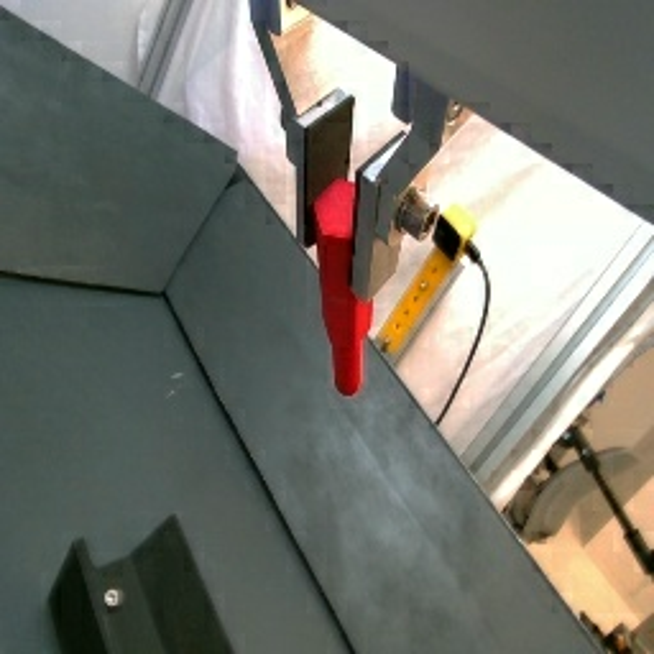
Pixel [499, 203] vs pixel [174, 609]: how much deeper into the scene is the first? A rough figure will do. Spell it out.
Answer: twenty-seven centimetres
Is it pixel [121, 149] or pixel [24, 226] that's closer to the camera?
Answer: pixel [24, 226]
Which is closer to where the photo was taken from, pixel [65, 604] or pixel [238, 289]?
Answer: pixel [65, 604]
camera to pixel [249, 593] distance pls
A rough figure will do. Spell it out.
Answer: thirty-seven centimetres
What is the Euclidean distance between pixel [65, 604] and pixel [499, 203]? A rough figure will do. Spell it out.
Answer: fifty-nine centimetres
